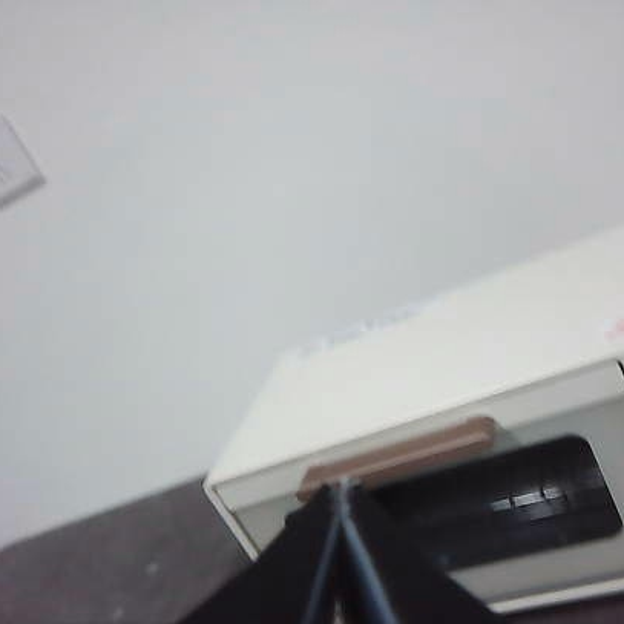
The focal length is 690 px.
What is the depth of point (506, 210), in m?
0.784
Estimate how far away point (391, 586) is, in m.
0.090
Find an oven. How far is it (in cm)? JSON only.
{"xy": [534, 416], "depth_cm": 42.1}
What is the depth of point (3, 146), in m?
0.810
